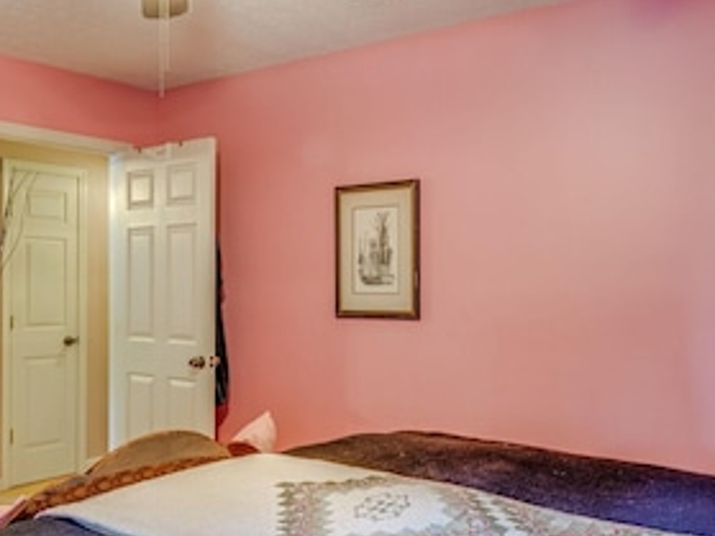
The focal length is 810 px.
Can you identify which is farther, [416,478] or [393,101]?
[393,101]

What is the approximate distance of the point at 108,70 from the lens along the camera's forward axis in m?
4.21

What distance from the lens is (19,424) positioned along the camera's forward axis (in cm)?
499

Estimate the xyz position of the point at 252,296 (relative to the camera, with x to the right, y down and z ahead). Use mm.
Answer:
(-524, 147, 4203)

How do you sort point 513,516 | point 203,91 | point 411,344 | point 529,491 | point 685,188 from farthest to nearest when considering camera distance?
point 203,91, point 411,344, point 685,188, point 529,491, point 513,516

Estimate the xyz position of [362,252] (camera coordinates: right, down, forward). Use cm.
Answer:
(3, -7, 373)

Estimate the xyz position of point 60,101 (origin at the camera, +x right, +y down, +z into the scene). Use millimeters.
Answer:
(-1450, -818, 4167)

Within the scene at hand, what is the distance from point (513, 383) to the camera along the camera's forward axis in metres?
3.24

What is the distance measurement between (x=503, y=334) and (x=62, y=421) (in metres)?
3.18

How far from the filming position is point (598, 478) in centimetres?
195

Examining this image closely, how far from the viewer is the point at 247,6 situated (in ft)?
10.6

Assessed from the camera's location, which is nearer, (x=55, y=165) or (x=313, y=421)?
(x=313, y=421)

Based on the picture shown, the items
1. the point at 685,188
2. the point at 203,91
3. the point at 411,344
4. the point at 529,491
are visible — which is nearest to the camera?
the point at 529,491

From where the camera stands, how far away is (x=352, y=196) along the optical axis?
3777 millimetres

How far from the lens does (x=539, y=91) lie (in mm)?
3183

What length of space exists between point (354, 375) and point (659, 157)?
1.69 m

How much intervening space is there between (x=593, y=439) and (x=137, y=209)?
8.76ft

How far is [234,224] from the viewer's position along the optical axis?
4.30 meters

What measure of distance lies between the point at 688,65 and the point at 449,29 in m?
1.04

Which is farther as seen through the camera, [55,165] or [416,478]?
[55,165]

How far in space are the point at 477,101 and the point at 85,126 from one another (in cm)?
209

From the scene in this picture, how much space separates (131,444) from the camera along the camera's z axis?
2.24m

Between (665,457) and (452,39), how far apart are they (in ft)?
6.21
